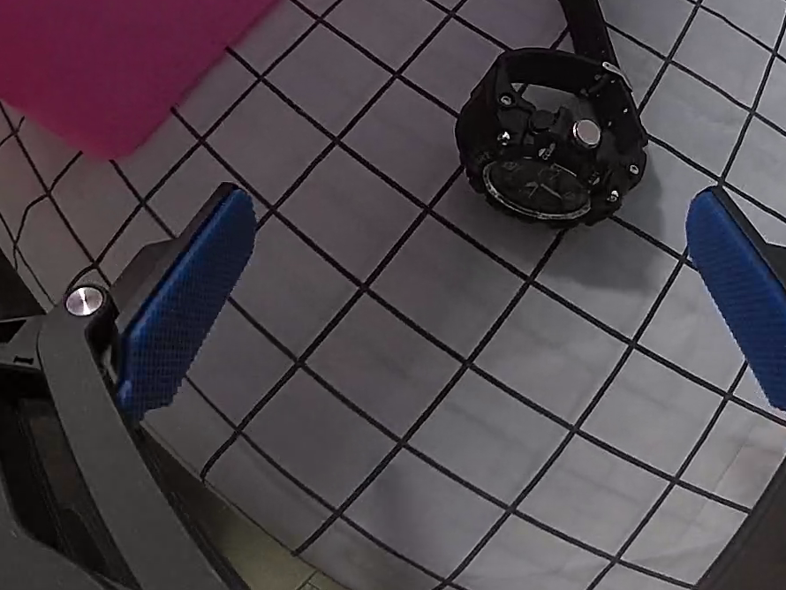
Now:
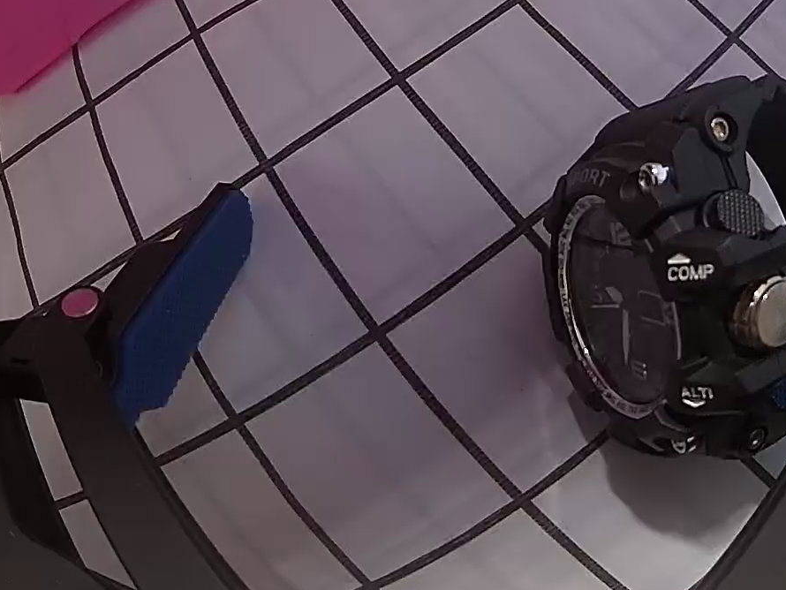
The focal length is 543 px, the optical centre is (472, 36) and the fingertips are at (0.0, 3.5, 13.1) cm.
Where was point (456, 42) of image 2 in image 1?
[423, 47]
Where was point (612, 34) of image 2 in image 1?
[509, 24]
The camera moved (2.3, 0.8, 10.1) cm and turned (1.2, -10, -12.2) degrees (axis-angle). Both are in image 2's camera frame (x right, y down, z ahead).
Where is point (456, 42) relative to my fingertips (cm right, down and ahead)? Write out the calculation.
In image 1: (423, 47)
Lens distortion: small
Without the rotation = (423, 47) rotated by (-1.2, 10, 12.2) degrees = (515, 58)
Disparity in x = 515 - 456 = 59 px
Pixels from centre = 515 - 472 = 43 px
Depth = (focal length · move right - pixels from centre · move ahead) / disparity = (543 · 2.3 - 43 · 10.1) / 59 = (1248.9 - 434.3) / 59 = 814.6 / 59 = 13.8 cm
Right of the camera = (x - centre x) · depth / focal length = (456 - 472) · 13.8 / 543 = -0.4 cm
Down from the camera = (y - centre y) · depth / focal length = (42 - 36) · 13.8 / 543 = 0.2 cm
From the fingertips = (right, down, depth) - fingertips = (-0.4, 0.2, 13.8) - (0.0, 3.5, 13.1) = (-0.4, -3.3, 0.7) cm
Would closing now pinch that exact spot? no
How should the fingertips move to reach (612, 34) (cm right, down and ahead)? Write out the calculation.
In image 1: (509, 24)
Lens distortion: too large to triangulate
Depth by eye ≈ 13.8 cm
Right of the camera = (x - centre x) · depth / focal length = (612 - 472) · 13.8 / 543 = 3.6 cm
Down from the camera = (y - centre y) · depth / focal length = (34 - 36) · 13.8 / 543 = -0.1 cm
From the fingertips = (right, down, depth) - fingertips = (3.6, -0.1, 13.8) - (0.0, 3.5, 13.1) = (3.6, -3.6, 0.7) cm
Would closing now pinch that exact spot? no
